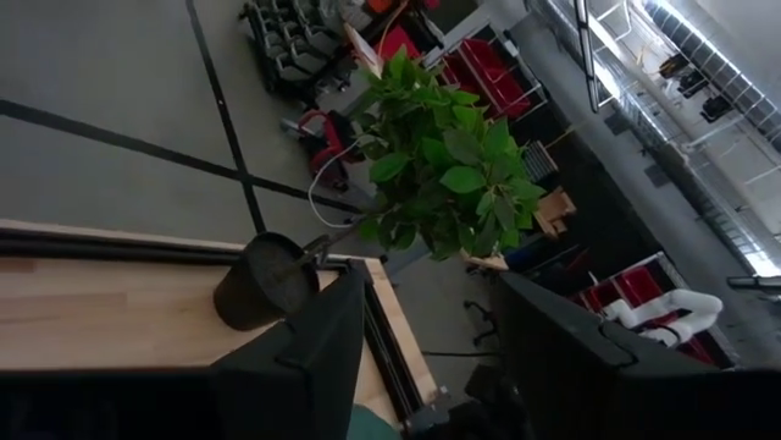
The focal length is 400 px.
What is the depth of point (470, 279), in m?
4.301
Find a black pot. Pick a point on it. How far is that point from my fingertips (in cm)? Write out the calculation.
Where the fingertips would meet: at (429, 292), depth ~ 11.0 cm
Black pot: at (256, 300), depth ~ 48.1 cm
Forward = object depth - fingertip depth = 48.1 - 11.0 = 37.1 cm
Right of the fingertips ~ -17.6 cm
Down from the fingertips ~ 7.4 cm
Distance = sqrt(forward**2 + right**2 + down**2) = sqrt(37.1**2 + (-17.6)**2 + 7.4**2) = 41.7 cm
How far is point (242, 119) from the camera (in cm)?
257.4
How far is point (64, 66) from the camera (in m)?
1.681
